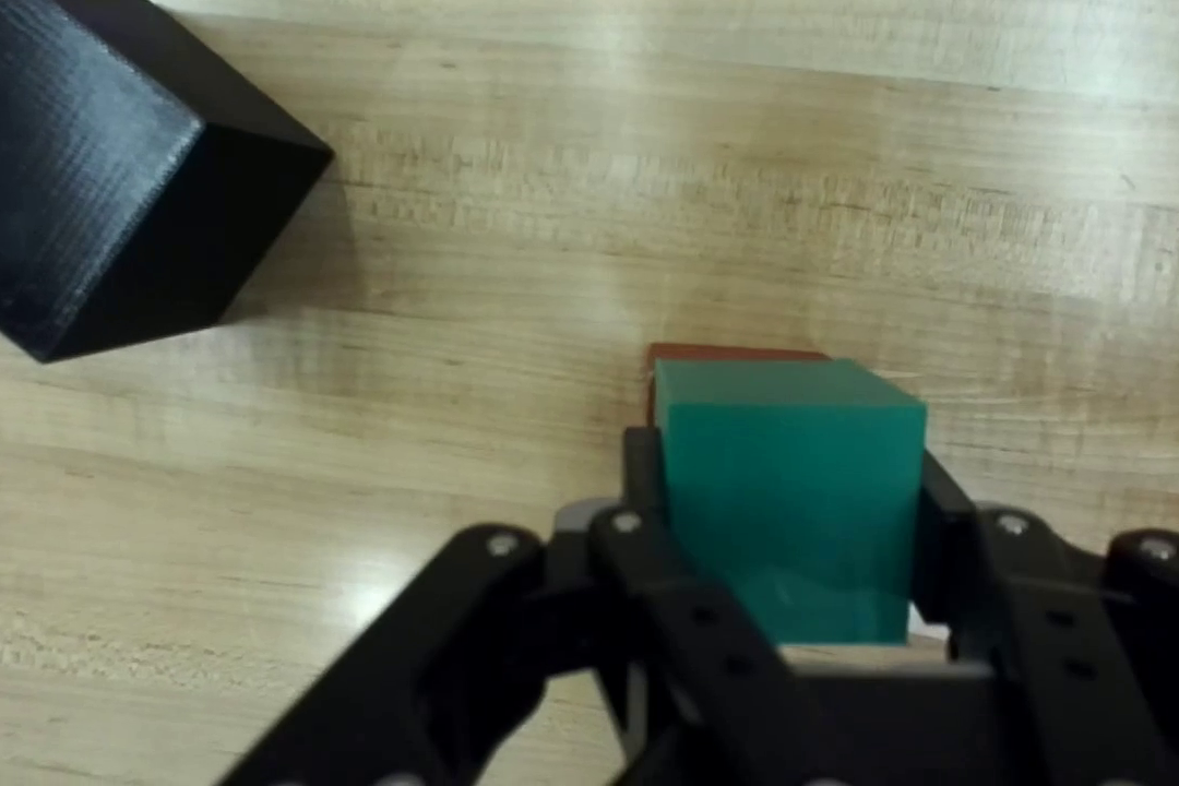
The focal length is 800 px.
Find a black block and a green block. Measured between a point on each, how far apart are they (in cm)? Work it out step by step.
Black block: pixel (92, 175), depth ≈ 16.6 cm
Green block: pixel (792, 513), depth ≈ 14.2 cm
Gap in the image plane ≈ 15.5 cm
Depth gap = 16.6 − 14.2 = 2.4 cm
Straight-line distance = √(gap in the image plane² + depth gap²) = √(15.5² + 2.4²) = 15.7 cm
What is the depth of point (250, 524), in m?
0.255
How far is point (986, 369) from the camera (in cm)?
23.1
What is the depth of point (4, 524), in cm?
26.0
